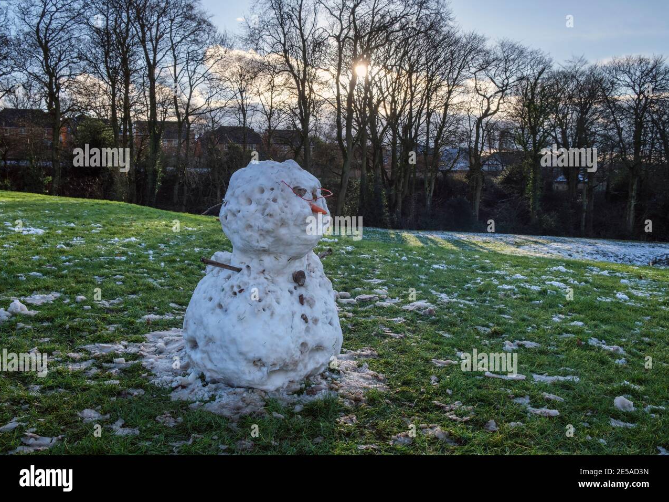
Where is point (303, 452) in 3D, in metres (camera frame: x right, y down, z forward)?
(-0.26, 1.63, 3.35)

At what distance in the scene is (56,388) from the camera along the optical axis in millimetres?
4119

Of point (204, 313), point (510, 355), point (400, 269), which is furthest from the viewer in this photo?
point (400, 269)

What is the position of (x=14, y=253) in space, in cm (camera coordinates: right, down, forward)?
(-673, 5, 871)

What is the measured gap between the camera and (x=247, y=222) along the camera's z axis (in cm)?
410

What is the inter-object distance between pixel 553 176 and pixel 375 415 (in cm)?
3873

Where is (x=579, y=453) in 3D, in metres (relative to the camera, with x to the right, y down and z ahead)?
(2.03, 1.68, 3.43)

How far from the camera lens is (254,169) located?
14.0ft

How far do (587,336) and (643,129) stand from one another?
104ft

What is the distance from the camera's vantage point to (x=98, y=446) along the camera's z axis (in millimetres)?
3188

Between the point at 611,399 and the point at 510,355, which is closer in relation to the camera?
the point at 611,399

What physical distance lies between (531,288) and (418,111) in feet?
78.3

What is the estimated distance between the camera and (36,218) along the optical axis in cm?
1341

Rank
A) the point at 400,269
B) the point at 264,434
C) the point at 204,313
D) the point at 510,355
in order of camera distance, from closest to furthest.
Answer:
the point at 264,434 < the point at 204,313 < the point at 510,355 < the point at 400,269

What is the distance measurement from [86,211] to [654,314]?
59.0 feet

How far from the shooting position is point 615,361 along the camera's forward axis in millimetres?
5511

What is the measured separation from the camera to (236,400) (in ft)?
13.1

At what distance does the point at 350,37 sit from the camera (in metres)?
25.7

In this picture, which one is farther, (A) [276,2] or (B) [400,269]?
(A) [276,2]

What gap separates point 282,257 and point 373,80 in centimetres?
2714

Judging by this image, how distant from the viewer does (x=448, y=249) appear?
16160mm

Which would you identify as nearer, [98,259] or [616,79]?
[98,259]

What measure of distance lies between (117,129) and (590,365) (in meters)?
30.3
